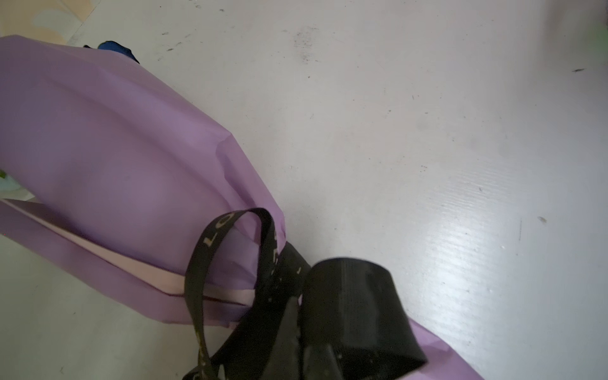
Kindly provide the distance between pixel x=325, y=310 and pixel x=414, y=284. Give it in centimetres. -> Somewhere around 12.3 centimetres.
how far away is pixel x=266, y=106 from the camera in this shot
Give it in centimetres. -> I'd say 23.9 centimetres.
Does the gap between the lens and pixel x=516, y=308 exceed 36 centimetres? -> no
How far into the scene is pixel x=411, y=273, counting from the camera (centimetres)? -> Roughly 16.3 centimetres from the viewpoint.
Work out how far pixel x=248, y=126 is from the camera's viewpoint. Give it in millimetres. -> 234 millimetres, roughly.
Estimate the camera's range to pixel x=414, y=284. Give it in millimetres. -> I'd say 161 millimetres.
